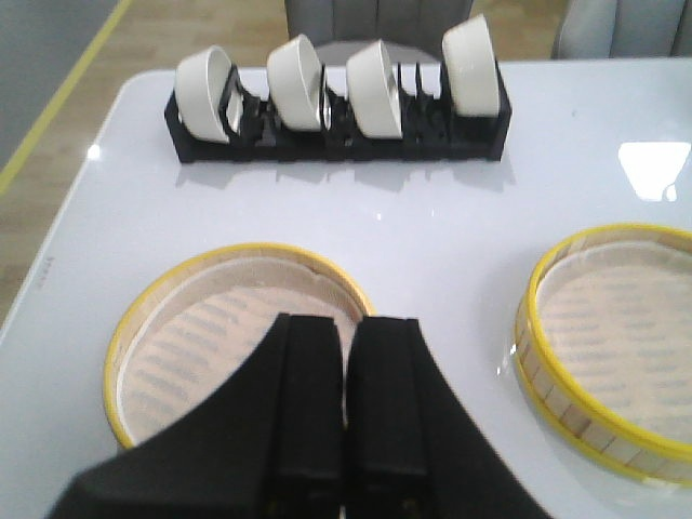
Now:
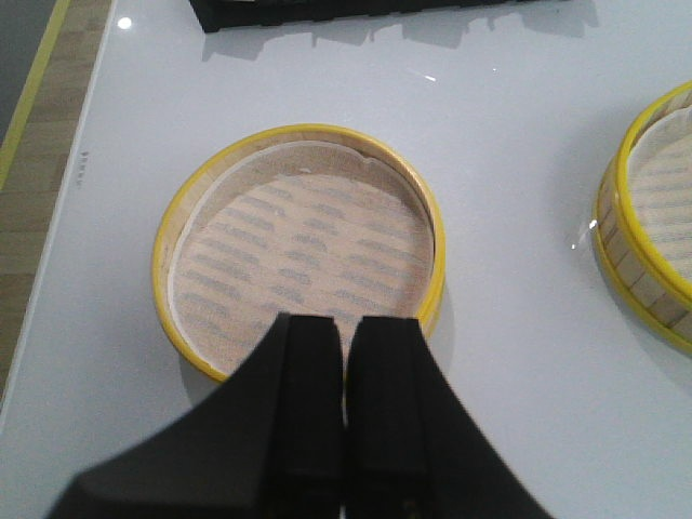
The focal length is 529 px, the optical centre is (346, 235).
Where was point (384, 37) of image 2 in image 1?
[338, 179]
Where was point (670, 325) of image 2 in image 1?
[580, 435]
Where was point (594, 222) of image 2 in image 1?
[513, 344]
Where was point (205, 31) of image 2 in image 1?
[182, 162]
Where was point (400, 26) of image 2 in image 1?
[353, 171]
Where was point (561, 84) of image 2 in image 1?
[485, 227]
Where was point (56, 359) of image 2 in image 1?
out of view
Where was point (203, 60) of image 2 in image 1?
[177, 186]
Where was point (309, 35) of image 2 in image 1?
[274, 172]
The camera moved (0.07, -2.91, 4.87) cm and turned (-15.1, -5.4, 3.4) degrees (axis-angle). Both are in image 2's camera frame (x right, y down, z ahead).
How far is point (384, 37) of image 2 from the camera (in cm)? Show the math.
Same point in image 1: (338, 179)
Lens distortion: small
Without the rotation = (338, 179) rotated by (15.1, 5.4, -3.4) degrees = (381, 29)
Disparity in y = 29 − 37 = -8 px, too small to triangulate
Depth ≈ 56.3 cm
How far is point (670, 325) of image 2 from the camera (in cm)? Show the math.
Same point in image 1: (580, 435)
Lens distortion: small
Without the rotation = (580, 435) rotated by (15.1, 5.4, -3.4) degrees = (634, 277)
Disparity in y = 277 − 325 = -48 px
Pixels from centre = 277 − 235 = 42 px
Depth = (focal length × move down − pixels from centre × move ahead) / disparity = (529 × (-2.91) − 42 × 4.87) / (-48) = (-1539.39 − 204.54) / (-48) = -1743.93 / (-48) = 36.3 cm
